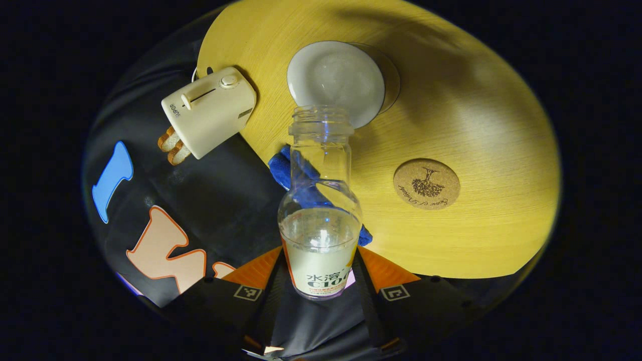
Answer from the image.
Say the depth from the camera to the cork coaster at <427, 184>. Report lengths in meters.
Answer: 0.175 meters.
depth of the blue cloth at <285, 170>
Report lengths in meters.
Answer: 0.323 meters.
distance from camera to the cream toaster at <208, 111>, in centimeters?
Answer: 18.2 centimeters.
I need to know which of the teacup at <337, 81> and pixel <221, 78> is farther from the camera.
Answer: Pixel <221, 78>.
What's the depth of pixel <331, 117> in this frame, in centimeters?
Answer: 8.3 centimeters.
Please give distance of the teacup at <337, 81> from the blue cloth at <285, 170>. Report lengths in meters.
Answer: 0.238 meters.
